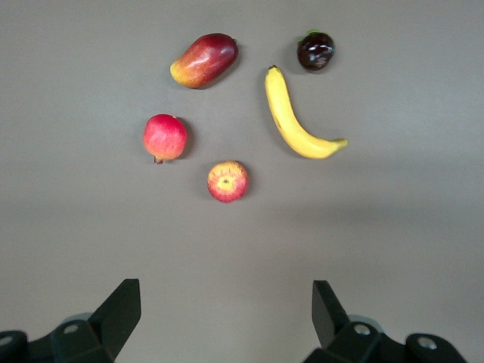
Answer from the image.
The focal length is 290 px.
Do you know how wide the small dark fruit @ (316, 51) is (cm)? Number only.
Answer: 5.8
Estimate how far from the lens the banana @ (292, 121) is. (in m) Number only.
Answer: 0.503
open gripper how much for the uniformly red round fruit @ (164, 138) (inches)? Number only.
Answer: 3.0
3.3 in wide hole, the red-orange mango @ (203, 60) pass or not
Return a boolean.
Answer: true
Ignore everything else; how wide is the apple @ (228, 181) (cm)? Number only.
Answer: 7.1
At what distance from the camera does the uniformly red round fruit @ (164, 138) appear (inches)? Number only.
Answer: 19.2
